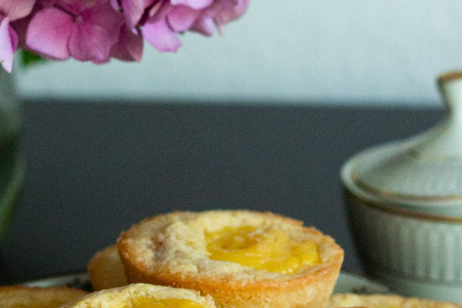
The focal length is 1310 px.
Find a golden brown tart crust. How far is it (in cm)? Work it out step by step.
Position in the image: (229, 280)
Opposite edges: (119, 242), (330, 292)
Apparent size = sqrt((330 - 119)^2 + (292 - 242)^2) = 217 px
Actual size: about 7.3 cm
Distance = focal length * actual size / apparent size = 1310 * 7.3 / 217 = 44.1 cm
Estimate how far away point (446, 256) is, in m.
0.555
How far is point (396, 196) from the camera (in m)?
0.557
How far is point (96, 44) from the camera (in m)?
0.433
